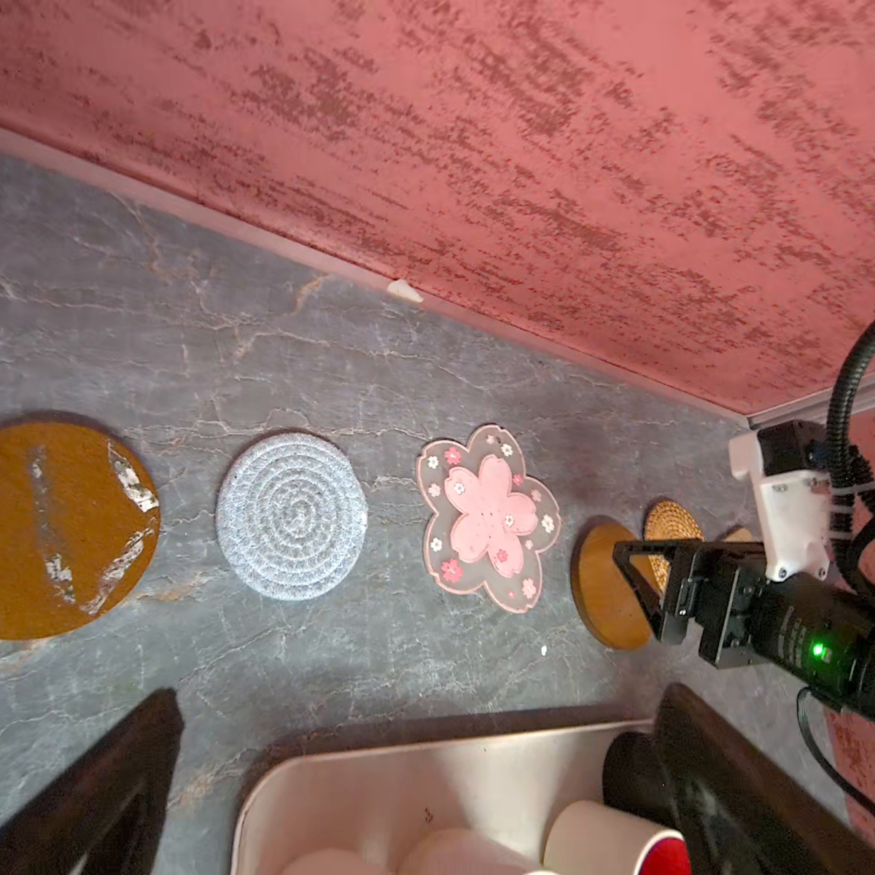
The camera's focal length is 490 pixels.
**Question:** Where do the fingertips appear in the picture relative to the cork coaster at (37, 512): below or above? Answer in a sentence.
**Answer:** In the picture, the fingertips are below the cork coaster at (37, 512).

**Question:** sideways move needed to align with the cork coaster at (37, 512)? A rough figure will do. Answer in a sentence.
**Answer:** The left-right offset of the cork coaster at (37, 512) with respect to the end effector is 8 in left.

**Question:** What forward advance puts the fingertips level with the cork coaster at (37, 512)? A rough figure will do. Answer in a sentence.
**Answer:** The cork coaster at (37, 512) lies ahead of the gripper tips, along the gripper axis, by 6 in.

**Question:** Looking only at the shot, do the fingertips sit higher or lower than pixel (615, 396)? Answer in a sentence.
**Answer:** In the shot, the fingertips appear lower than pixel (615, 396).

